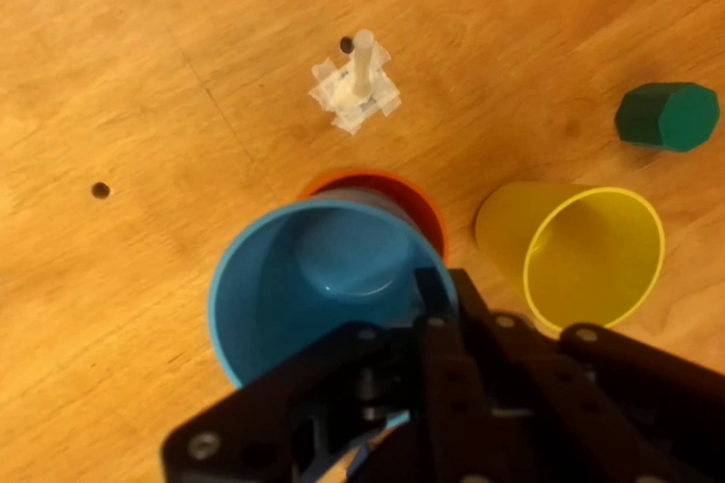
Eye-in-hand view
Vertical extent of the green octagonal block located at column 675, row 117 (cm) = 4.1
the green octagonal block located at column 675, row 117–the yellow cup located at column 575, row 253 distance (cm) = 9.5
